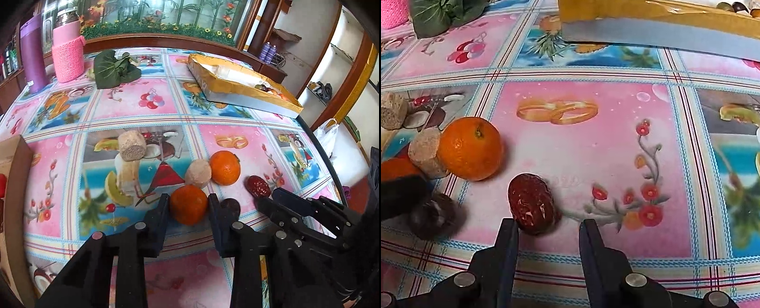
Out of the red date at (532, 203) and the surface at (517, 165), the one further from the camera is the surface at (517, 165).
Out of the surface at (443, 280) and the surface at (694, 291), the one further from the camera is the surface at (694, 291).
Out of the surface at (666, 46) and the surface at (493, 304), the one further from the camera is the surface at (666, 46).
